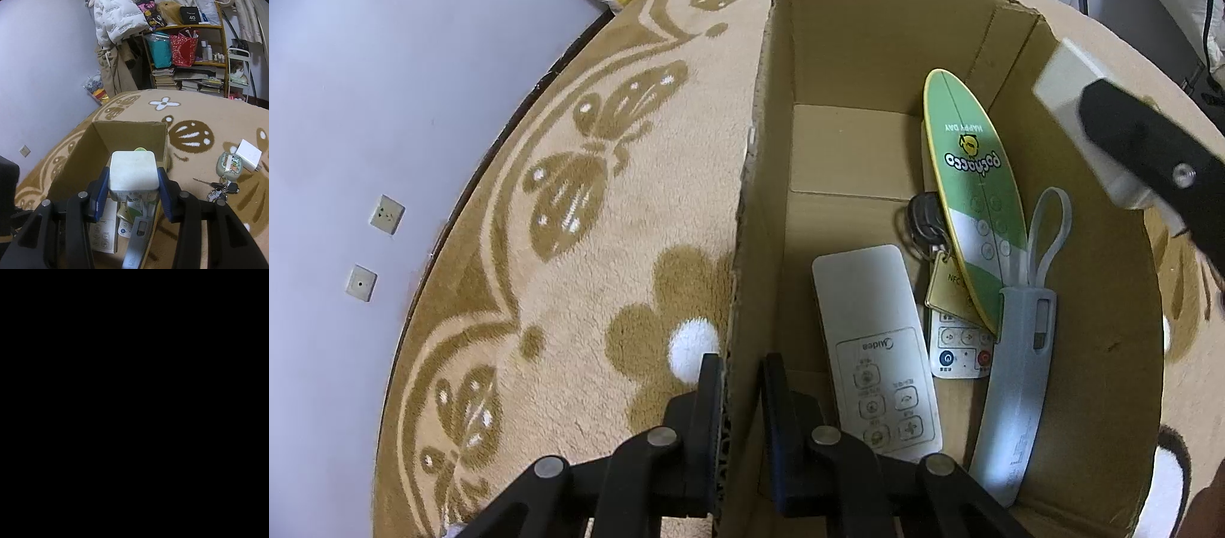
<question>The white charger block at pixel (134, 172): less than 5.2 cm from camera? Write 1 for yes and 0 for no.</question>
<answer>0</answer>
<question>how far away is pixel (180, 204) from the open cardboard box at pixel (130, 132)</question>
<answer>I get 17.3 cm.</answer>
<question>Which one's further back, pixel (143, 50) or the open cardboard box at pixel (130, 132)?</question>
<answer>Pixel (143, 50), I'd say.</answer>
<question>I'm checking: pixel (63, 196) further than 7.6 cm from the camera? Write 1 for yes and 0 for no.</question>
<answer>1</answer>
<question>I need to know: is the cartoon earbud case at pixel (229, 164) nearer the camera than pixel (180, 204) is? Write 1 for yes and 0 for no.</question>
<answer>0</answer>
<question>Pixel (112, 179) and pixel (86, 163): which of them is farther from the lens?</question>
<answer>Pixel (86, 163) is more distant.</answer>
